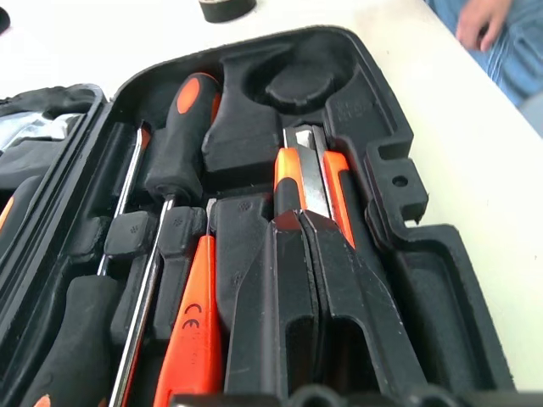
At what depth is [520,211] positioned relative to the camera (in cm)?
11.7

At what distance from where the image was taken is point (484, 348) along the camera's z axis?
75mm

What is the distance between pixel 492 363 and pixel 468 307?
0.01 metres

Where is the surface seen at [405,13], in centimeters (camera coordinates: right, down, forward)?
(9.0, -13.0, 22.3)

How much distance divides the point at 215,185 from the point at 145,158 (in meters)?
0.04

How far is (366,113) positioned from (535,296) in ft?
0.28

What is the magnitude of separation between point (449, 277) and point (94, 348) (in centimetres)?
11.1

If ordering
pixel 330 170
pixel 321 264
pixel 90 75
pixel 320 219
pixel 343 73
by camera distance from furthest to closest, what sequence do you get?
pixel 90 75 > pixel 343 73 > pixel 330 170 > pixel 320 219 > pixel 321 264

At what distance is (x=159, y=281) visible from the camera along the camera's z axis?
12.1 centimetres

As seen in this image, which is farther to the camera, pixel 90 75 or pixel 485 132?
pixel 90 75

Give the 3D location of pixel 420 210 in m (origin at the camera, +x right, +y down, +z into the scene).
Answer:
(0.047, 0.002, 0.105)

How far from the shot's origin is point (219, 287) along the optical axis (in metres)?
0.11

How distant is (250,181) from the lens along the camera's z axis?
149 millimetres

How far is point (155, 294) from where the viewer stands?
0.389 ft

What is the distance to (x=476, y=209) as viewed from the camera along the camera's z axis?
0.397 ft

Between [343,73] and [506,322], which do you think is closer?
[506,322]

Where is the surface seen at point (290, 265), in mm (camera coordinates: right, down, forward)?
(4, 12, 65)

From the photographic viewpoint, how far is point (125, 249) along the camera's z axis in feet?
0.41

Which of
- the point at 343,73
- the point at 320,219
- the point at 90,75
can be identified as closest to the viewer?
the point at 320,219

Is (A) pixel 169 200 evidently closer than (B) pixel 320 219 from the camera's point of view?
No

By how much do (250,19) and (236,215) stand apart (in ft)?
0.73

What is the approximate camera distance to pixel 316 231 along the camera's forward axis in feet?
0.27

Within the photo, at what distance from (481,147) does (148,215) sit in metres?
0.14
